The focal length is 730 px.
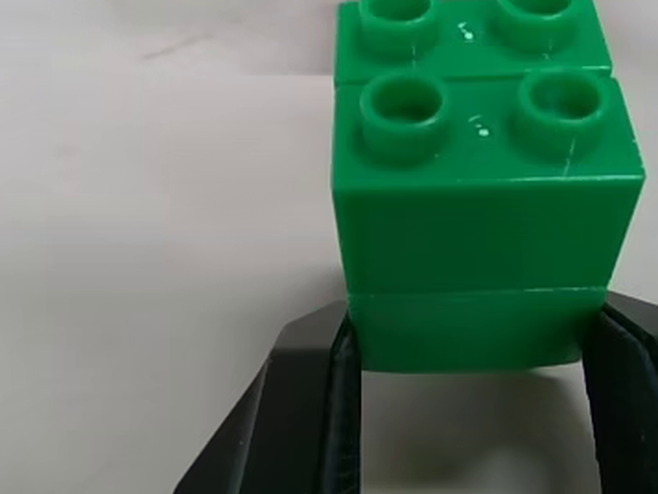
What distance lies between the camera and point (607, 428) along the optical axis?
0.088m

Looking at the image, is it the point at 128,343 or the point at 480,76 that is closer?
the point at 480,76

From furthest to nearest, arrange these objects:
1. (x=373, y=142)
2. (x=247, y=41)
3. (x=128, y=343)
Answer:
(x=247, y=41)
(x=128, y=343)
(x=373, y=142)

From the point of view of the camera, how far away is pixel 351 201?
0.081 m

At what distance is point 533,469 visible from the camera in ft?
0.303

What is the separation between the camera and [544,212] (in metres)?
0.078

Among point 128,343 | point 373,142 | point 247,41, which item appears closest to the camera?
point 373,142

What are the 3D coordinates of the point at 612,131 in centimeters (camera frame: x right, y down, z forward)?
(3.2, -1.3, 8.0)

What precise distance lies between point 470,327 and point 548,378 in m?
0.016

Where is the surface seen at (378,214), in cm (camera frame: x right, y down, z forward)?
(0.6, -0.4, 8.2)

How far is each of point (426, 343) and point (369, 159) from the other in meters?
0.028

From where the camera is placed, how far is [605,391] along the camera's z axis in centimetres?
8.8

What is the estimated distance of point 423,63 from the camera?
3.62 inches

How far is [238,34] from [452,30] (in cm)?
10.2

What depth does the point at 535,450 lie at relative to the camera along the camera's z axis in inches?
3.69

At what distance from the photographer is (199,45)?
18.4 centimetres

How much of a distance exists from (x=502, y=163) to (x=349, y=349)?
0.093 ft

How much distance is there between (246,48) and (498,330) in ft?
0.373

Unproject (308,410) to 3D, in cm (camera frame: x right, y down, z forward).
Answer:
(-0.2, 1.6, 7.1)

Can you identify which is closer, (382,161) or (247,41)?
(382,161)

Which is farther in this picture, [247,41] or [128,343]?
[247,41]

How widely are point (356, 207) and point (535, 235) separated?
20 mm

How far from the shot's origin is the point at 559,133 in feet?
0.247
